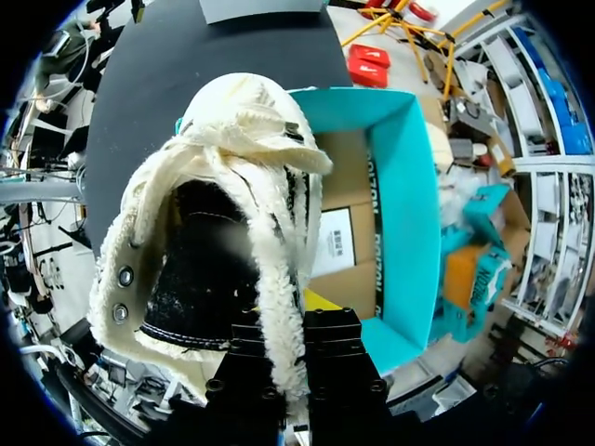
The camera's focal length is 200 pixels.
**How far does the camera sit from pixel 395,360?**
Approximately 0.232 m

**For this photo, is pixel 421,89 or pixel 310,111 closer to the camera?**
Pixel 310,111

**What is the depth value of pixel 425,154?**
Approximately 0.201 m

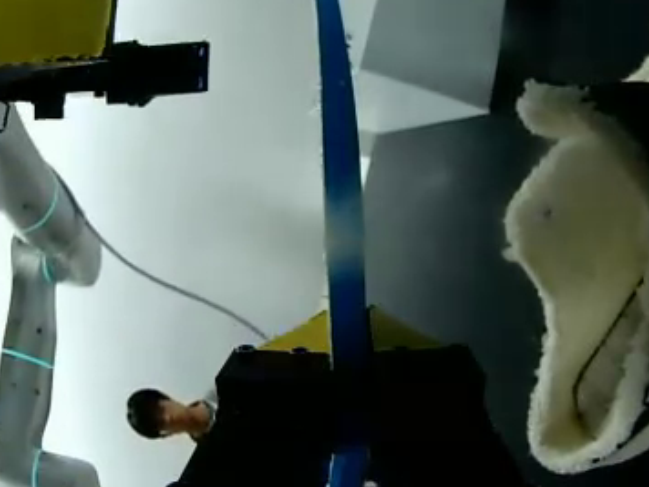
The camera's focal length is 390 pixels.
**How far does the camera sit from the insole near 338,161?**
Approximately 0.088 m

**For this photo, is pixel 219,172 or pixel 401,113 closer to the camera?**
Pixel 401,113

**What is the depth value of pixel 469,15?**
Approximately 0.317 m

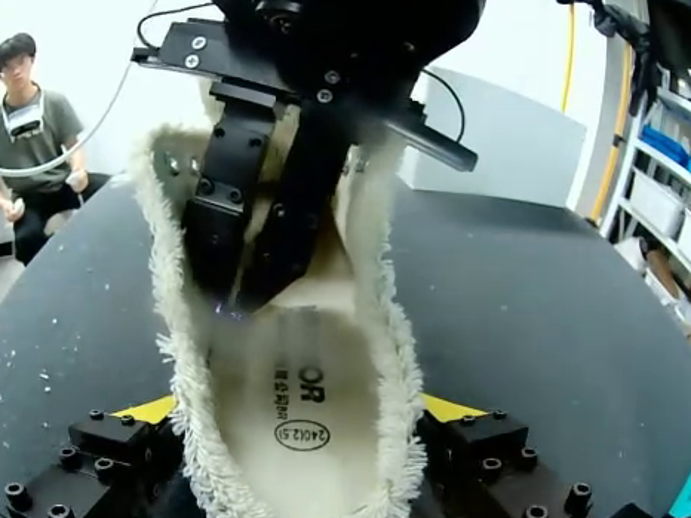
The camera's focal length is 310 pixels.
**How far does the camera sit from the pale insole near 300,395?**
Approximately 0.099 m

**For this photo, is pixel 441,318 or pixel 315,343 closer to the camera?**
Pixel 315,343

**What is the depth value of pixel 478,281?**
Approximately 0.209 m

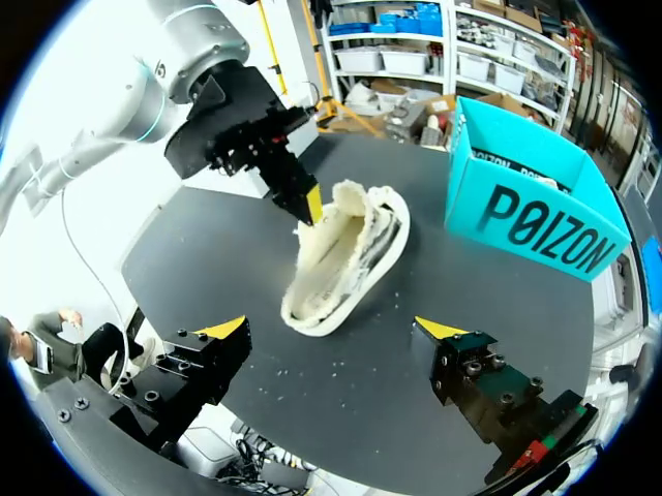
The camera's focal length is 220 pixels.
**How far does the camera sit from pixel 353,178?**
Approximately 0.457 m

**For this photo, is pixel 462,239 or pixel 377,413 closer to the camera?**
Pixel 377,413

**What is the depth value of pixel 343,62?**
Approximately 1.579 m

